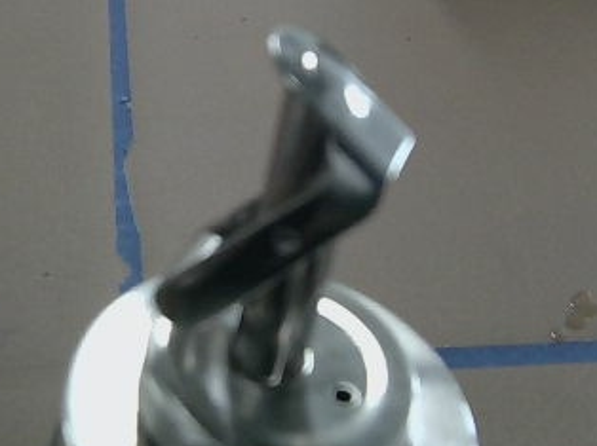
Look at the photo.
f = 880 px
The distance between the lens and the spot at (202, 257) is 0.173 metres.
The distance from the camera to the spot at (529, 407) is 0.332 metres.
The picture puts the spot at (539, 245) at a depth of 0.403 metres.
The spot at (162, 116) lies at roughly 0.439 metres from the camera.
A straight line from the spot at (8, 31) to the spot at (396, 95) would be 0.220 metres long.
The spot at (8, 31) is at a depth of 0.482 metres.
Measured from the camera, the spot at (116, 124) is 0.430 metres away.
